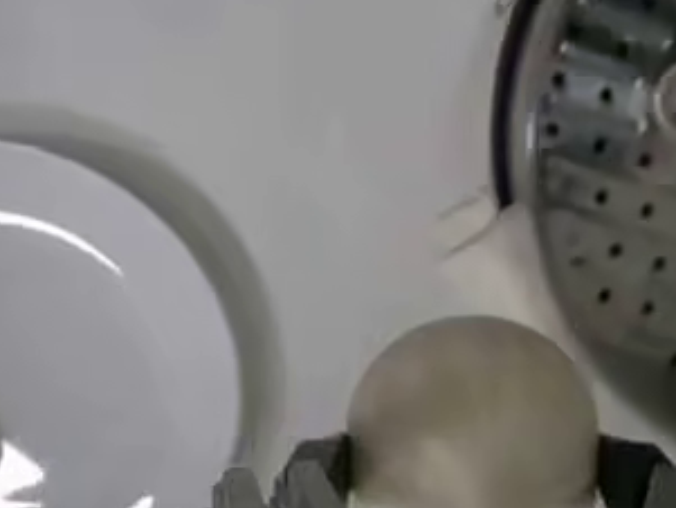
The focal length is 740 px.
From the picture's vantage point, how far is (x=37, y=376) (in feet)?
1.719

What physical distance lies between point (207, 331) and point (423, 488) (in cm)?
30.0

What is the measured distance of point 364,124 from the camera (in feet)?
1.603

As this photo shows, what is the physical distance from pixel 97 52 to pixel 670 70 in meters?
0.341

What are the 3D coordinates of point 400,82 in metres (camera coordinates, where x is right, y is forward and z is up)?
(0.042, 0.483, 0.112)

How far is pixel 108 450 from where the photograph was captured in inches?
20.99

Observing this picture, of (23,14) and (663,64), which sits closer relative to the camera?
(663,64)

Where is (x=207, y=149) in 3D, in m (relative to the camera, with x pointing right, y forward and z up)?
(-0.082, 0.495, 0.067)

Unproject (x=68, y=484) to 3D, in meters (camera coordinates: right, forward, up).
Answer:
(-0.187, 0.540, -0.162)

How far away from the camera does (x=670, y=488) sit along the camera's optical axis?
16.8 centimetres

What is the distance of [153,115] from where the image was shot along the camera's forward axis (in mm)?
491

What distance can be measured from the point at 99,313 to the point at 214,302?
0.081 meters

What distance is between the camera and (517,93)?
1.047 ft

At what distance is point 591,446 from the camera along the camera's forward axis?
0.712 feet

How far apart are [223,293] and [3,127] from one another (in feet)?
0.557

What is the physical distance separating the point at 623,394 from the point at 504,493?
4.24 inches

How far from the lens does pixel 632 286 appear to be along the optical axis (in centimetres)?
35.7

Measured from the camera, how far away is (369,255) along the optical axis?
507mm

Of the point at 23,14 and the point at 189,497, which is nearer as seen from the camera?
the point at 23,14

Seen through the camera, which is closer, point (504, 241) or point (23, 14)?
point (504, 241)

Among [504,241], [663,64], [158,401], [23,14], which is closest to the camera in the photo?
[504,241]

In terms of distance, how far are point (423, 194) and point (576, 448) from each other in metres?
0.299

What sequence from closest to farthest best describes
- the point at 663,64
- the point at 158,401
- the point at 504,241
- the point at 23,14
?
the point at 504,241 < the point at 663,64 < the point at 23,14 < the point at 158,401
